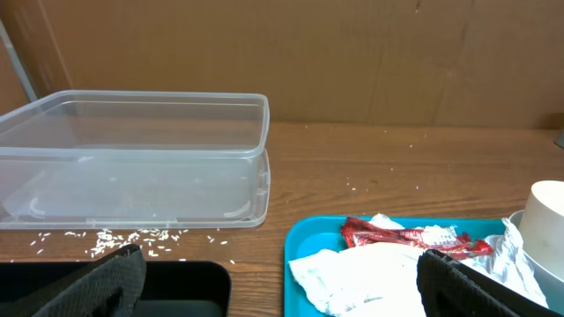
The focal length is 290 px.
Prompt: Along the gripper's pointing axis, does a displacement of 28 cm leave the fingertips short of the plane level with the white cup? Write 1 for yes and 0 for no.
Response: 0

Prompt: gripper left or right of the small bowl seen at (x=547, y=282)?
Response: left

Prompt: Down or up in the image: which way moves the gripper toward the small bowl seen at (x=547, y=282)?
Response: down

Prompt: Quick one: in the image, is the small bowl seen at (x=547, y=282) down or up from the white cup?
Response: down

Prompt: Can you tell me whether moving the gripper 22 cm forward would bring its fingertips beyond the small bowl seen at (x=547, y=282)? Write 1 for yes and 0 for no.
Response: 1

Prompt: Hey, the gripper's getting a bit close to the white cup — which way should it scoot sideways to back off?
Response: left

